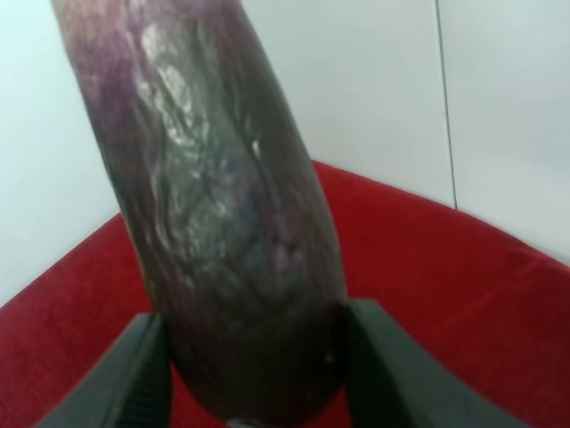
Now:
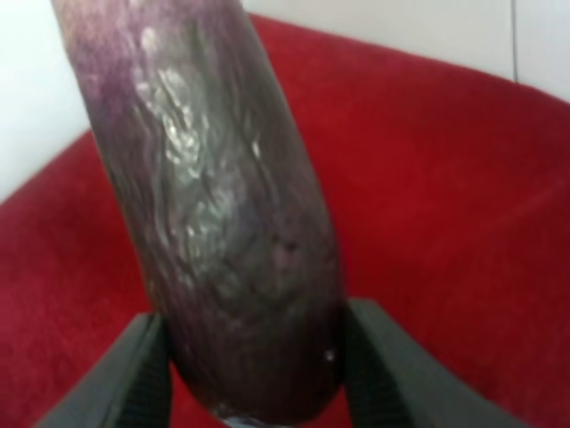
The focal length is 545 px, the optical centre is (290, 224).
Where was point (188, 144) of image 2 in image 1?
moved
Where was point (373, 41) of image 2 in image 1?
[342, 167]
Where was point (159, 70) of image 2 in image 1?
moved
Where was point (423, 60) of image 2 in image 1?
[383, 187]
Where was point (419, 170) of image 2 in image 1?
[381, 282]
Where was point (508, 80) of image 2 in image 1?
[450, 209]
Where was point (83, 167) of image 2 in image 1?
[89, 267]
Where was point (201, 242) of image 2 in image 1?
moved
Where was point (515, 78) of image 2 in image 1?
[455, 207]
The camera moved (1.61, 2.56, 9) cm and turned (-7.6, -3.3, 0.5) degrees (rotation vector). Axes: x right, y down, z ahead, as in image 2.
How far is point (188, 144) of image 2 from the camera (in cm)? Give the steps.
In image 1: it moved, so can't triangulate
Depth by eye ≈ 9.1 cm
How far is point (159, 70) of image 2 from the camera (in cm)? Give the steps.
In image 1: it moved, so can't triangulate
Depth by eye ≈ 8.8 cm
